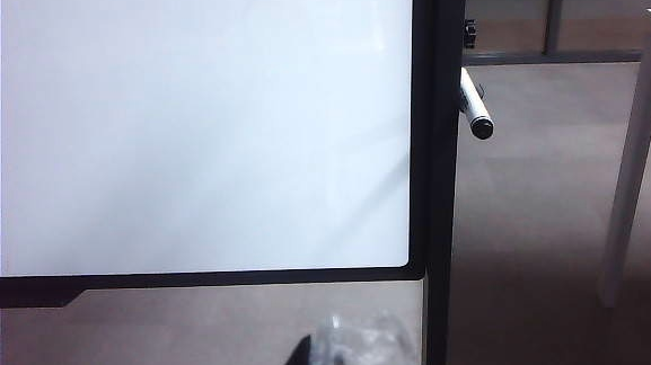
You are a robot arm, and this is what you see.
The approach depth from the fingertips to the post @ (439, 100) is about 12 in.
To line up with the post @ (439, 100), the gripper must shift right.
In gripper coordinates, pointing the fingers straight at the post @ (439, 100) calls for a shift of 2 in right and 4 in down.
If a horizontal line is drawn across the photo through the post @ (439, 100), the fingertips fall below it.
